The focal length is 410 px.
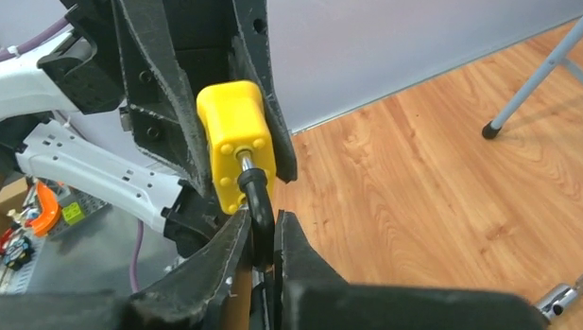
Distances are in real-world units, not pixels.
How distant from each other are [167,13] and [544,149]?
52.0 centimetres

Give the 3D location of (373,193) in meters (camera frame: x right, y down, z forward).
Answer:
(0.118, 0.041, 0.594)

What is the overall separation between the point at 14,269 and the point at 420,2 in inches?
36.31

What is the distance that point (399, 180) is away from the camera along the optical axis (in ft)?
1.949

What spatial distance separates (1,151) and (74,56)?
0.229 m

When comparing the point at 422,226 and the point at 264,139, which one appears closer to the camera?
the point at 264,139

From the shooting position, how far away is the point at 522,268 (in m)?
0.448

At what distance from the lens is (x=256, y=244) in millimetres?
134

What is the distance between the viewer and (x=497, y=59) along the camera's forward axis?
0.691 m

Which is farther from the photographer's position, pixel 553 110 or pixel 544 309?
pixel 553 110

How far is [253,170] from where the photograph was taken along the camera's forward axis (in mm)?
147

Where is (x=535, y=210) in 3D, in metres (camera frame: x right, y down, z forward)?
(0.288, 0.054, 0.489)

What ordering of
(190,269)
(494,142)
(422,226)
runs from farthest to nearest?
(494,142) → (422,226) → (190,269)

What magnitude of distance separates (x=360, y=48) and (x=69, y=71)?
0.543 metres

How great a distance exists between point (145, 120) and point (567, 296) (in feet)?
1.374

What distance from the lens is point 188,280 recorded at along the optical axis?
0.268 ft

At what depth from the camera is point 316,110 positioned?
0.817 metres

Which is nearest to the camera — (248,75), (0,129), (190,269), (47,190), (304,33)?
(190,269)

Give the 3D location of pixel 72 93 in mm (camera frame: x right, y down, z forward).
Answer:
(-184, -60, 332)

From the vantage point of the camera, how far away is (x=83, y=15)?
11.01 inches

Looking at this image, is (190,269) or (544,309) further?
(544,309)

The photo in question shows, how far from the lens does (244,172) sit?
0.147 metres
